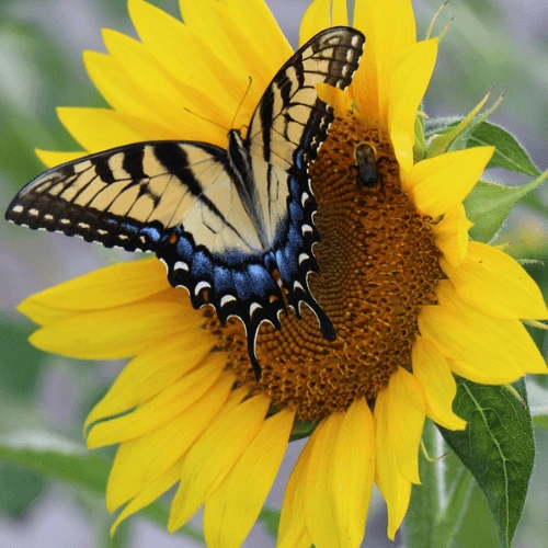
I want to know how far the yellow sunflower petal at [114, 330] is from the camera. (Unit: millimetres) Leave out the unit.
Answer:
399
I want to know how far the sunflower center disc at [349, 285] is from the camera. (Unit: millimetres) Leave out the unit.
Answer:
380
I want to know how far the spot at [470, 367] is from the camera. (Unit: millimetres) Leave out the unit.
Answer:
336
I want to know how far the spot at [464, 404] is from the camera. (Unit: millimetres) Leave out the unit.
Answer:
343
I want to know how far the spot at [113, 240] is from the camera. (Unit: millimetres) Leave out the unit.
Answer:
372
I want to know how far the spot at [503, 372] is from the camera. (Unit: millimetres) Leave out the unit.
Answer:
329
